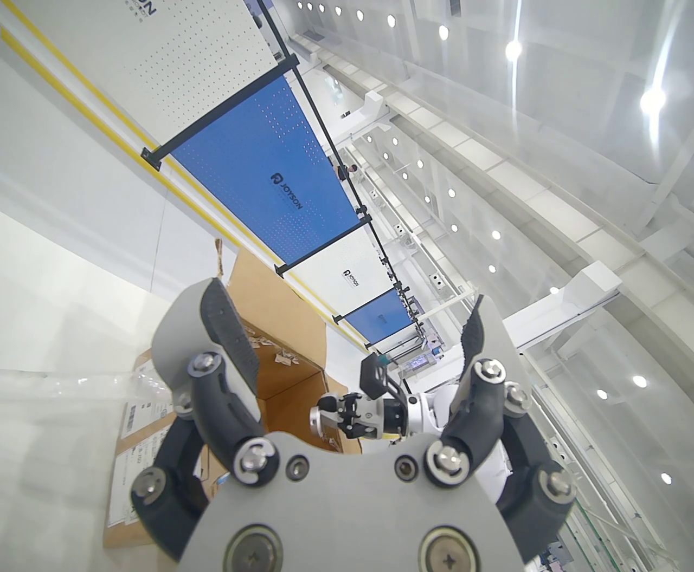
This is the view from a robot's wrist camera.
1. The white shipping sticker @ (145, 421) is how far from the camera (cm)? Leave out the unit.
29.3
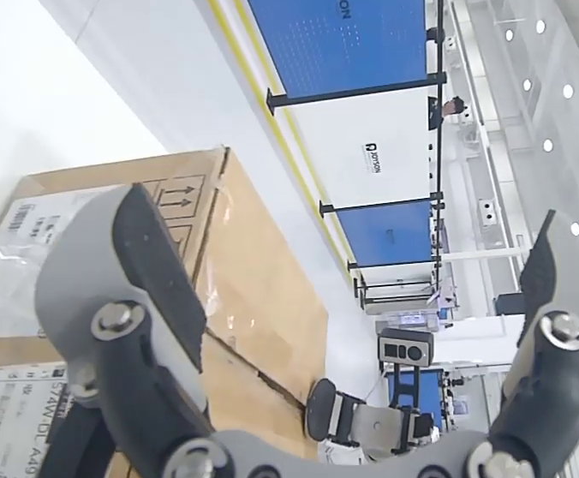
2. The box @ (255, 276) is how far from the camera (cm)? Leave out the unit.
31.6
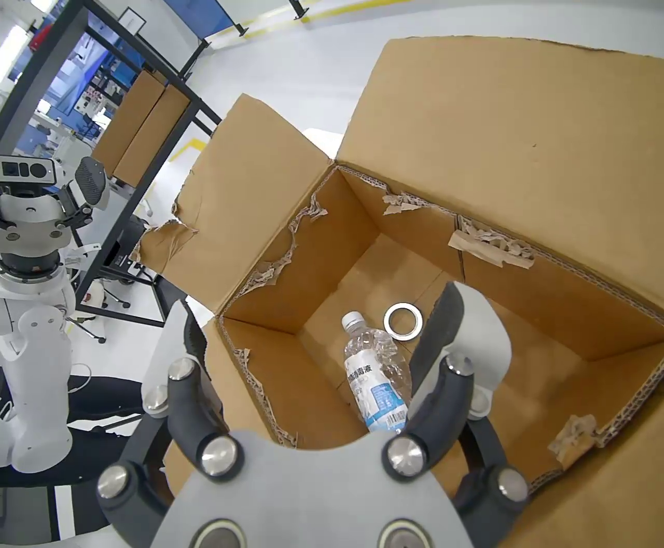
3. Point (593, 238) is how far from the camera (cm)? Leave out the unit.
13.1
